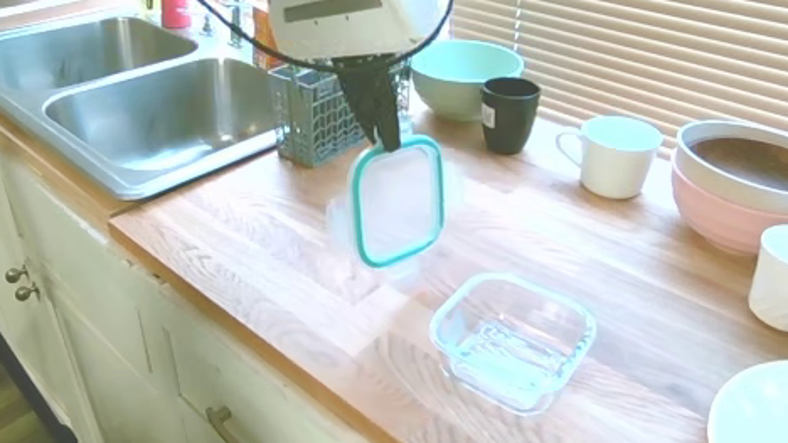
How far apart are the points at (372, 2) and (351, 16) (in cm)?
3.1
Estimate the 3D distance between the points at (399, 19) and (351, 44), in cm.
7.3
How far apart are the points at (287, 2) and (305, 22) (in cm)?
3.0
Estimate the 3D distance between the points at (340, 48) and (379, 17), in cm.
6.7
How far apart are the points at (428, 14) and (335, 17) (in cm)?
9.6
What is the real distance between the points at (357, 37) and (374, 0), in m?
0.04
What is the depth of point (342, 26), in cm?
59.1
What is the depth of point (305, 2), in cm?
61.7
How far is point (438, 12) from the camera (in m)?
0.55
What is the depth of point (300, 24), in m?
0.63
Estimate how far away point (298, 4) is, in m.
0.62
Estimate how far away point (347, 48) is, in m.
0.60
